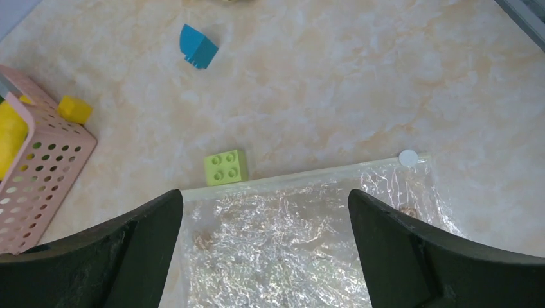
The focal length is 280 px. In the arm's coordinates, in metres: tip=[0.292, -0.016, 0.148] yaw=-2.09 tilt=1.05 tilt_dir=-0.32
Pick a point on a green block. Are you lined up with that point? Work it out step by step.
Green block: pixel (224, 167)
Going straight down, the gripper lands at: (311, 196)
Offset right in the picture ≈ -0.087 m
Offset up in the picture ≈ 0.030 m
Picture right, in the arm's axes = (cos(yaw), sin(yaw)) = (cos(-2.09), sin(-2.09)) = (-0.496, -0.868)
Picture up, in the arm's axes = (-sin(yaw), cos(yaw)) = (0.868, -0.496)
Move = offset right × picture right + offset up × picture up = -0.087 × (-0.496, -0.868) + 0.030 × (0.868, -0.496) = (0.069, 0.061) m
New position = tip + move = (0.292, -0.016) + (0.069, 0.061) = (0.361, 0.045) m
Distance to move = √(0.069² + 0.061²) = 0.092 m
Lined up (within 0.02 m)? 0.092 ≥ 0.02, so no
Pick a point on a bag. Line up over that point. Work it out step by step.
Bag: pixel (289, 244)
Going straight down, the gripper lands at: (311, 196)
Offset right in the picture ≈ -0.023 m
Offset up in the picture ≈ -0.048 m
Picture right, in the arm's axes = (cos(yaw), sin(yaw)) = (cos(-2.09), sin(-2.09)) = (-0.496, -0.868)
Picture up, in the arm's axes = (-sin(yaw), cos(yaw)) = (0.868, -0.496)
Move = offset right × picture right + offset up × picture up = -0.023 × (-0.496, -0.868) + (-0.048) × (0.868, -0.496) = (-0.030, 0.044) m
New position = tip + move = (0.292, -0.016) + (-0.030, 0.044) = (0.262, 0.028) m
Distance to move = √((-0.030)² + 0.044²) = 0.053 m
Lined up already (within 0.02 m)? 0.053 ≥ 0.02, so no
